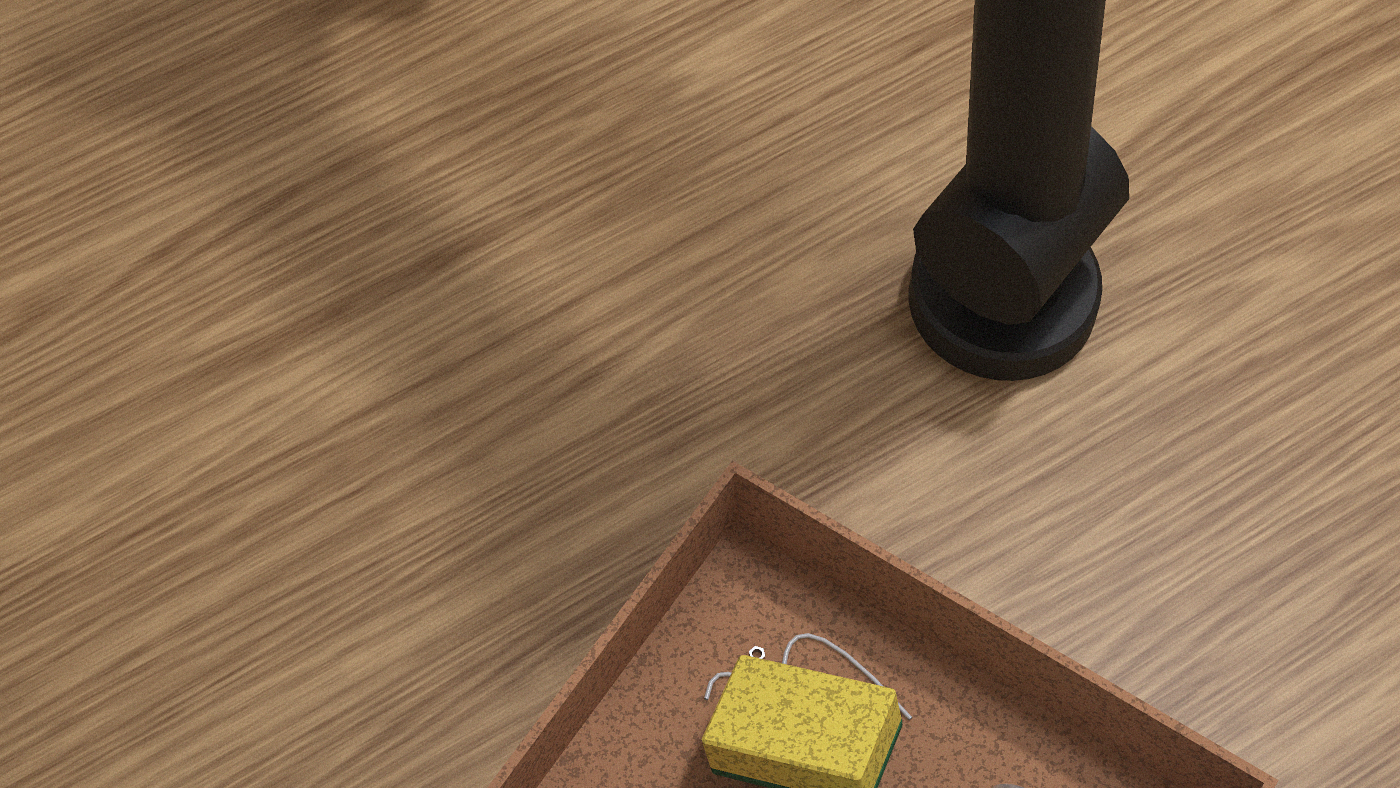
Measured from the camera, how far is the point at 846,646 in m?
1.717

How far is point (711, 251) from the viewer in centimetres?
187.5

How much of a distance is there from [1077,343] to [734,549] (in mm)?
285

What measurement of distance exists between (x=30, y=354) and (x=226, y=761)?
0.344 metres

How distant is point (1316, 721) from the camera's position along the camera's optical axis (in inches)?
66.92

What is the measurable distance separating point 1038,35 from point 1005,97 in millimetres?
66

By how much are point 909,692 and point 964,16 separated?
565 millimetres

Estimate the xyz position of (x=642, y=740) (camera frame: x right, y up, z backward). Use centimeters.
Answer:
(-3.7, -22.3, -168.1)

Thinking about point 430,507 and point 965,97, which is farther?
point 965,97

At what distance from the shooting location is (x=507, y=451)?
5.870 ft

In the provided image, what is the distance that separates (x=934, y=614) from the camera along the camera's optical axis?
1686 millimetres

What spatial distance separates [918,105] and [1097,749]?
1.719 ft

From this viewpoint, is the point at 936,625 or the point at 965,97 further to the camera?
the point at 965,97

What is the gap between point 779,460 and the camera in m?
1.790

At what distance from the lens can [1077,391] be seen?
1822mm

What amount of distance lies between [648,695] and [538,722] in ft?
0.363

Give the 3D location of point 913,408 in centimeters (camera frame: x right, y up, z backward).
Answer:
(14.9, -1.0, -181.3)

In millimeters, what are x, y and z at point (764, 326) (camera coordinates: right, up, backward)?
(46, 48, -1844)

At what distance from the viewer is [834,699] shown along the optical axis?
5.302 ft

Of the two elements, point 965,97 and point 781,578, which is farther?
point 965,97

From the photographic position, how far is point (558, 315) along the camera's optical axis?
1845mm
